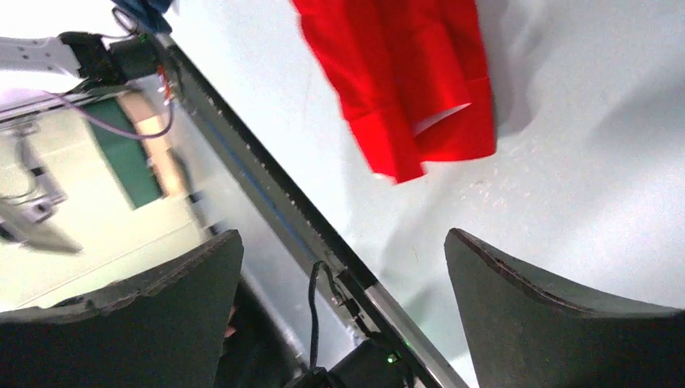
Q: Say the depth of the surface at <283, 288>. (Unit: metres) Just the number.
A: 0.631
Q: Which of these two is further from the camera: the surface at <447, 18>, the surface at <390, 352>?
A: surface at <390, 352>
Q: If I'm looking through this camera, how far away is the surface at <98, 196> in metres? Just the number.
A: 1.058
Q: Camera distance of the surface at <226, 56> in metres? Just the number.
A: 0.382
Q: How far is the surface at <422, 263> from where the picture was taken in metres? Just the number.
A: 0.264
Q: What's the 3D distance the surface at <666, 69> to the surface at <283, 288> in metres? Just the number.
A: 0.601
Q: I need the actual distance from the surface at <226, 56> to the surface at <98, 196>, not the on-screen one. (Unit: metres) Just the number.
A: 0.936
